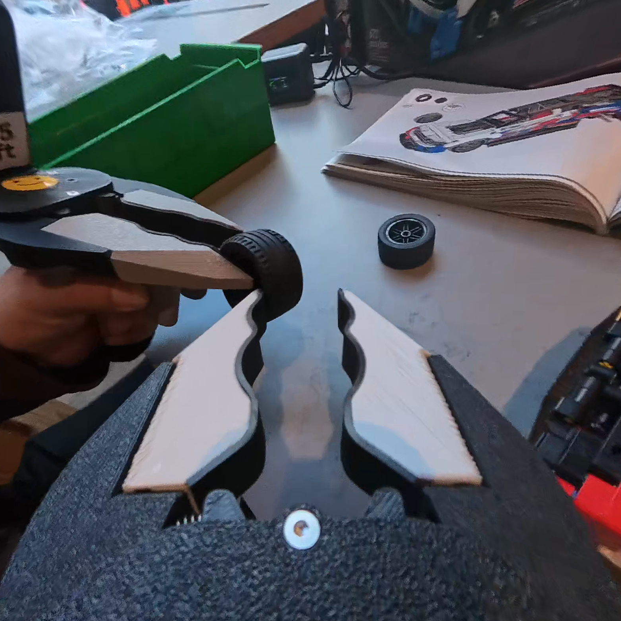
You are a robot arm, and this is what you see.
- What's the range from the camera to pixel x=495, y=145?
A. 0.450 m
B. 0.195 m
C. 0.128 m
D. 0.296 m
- D
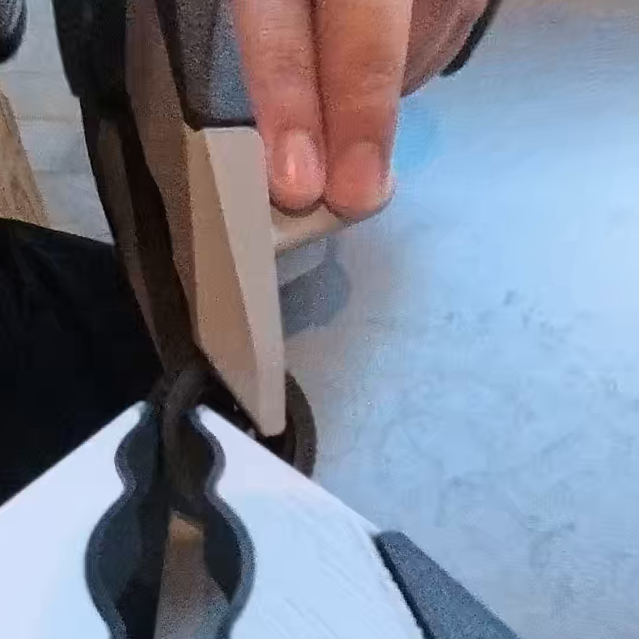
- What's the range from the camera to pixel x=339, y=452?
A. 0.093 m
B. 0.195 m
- B
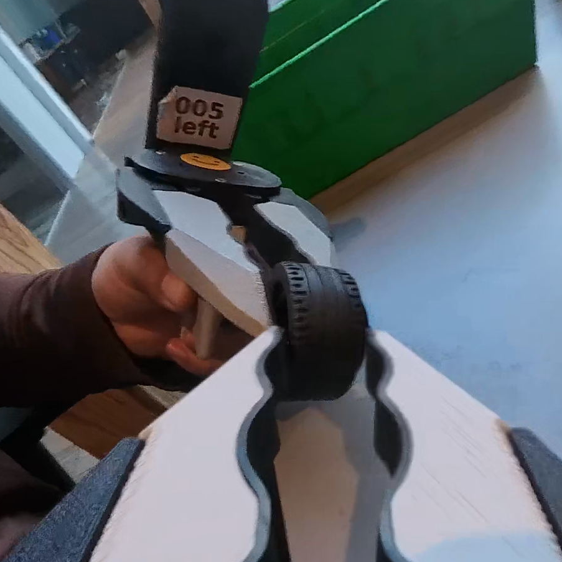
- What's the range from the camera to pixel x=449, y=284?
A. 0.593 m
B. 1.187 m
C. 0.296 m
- C
